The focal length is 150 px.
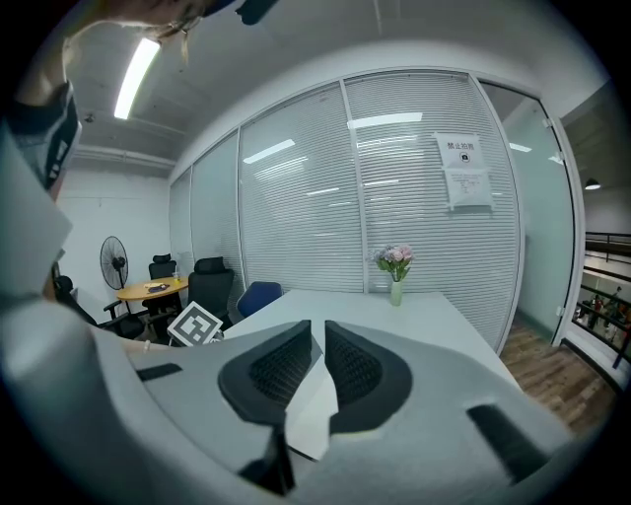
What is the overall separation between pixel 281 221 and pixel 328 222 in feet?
1.266

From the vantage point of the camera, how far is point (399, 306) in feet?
2.218

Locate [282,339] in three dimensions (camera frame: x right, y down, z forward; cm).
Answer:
(-2.1, 5.4, 7.8)

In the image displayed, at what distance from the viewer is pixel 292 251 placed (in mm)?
1110

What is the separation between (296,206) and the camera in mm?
1066

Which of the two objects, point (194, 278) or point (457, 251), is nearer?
point (457, 251)

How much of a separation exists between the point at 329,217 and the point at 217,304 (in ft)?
4.155

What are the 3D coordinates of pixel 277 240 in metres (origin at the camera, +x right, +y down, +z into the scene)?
(-0.330, -0.062, 1.155)

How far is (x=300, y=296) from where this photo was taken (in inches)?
37.89

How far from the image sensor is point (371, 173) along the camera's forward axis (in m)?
0.849

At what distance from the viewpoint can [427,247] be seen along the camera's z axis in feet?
2.506

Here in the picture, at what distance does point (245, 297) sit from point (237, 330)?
0.576m

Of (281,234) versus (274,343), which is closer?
(274,343)

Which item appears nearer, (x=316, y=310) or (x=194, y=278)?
(x=316, y=310)

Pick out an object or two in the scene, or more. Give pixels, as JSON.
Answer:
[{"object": "blinded glass wall", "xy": [295, 196]}]

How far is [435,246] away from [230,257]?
1.740 m

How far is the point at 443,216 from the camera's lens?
2.335 ft

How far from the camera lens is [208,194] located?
1.499m
